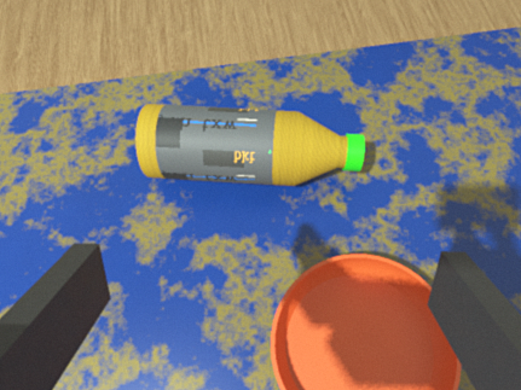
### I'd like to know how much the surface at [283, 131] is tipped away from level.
approx. 8°

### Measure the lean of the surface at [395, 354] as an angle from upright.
approx. 90°

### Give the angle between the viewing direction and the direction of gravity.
approx. 28°

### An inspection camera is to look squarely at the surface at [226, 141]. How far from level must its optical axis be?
approx. 61°

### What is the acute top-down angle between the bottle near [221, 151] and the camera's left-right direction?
approx. 5°

